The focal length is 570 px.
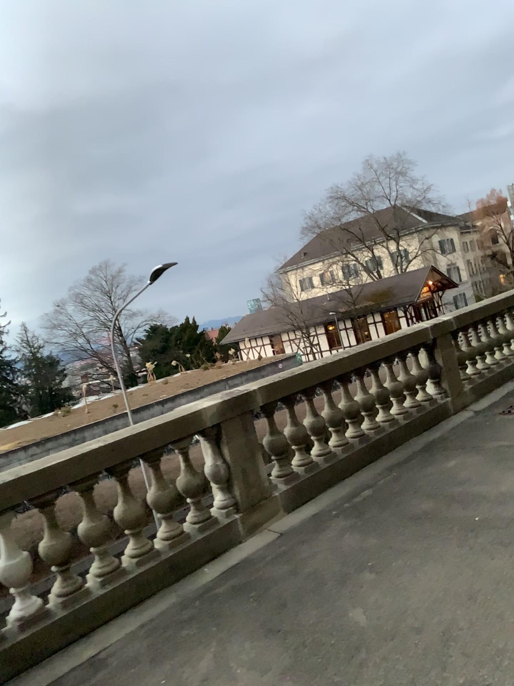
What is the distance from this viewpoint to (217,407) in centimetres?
430

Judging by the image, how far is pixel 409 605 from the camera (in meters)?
2.78

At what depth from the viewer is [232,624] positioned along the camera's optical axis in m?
3.07

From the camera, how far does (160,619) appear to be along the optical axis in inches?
132

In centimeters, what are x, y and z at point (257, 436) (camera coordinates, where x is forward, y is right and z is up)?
(460, 1, -82)

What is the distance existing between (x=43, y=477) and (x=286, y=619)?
1.63 metres

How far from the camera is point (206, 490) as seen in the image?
167 inches

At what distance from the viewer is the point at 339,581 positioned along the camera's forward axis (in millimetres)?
3209

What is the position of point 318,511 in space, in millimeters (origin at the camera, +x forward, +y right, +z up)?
(4441, 493, -1380)

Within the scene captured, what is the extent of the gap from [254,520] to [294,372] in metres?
1.27

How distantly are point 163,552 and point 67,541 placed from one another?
2.23 ft

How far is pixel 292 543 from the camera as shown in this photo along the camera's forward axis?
3947 millimetres

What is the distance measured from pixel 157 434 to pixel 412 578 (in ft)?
6.26

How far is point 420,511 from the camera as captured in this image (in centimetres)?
387

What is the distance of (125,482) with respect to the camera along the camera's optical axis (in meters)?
3.76

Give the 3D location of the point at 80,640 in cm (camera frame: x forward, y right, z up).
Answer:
(332, -103, -179)
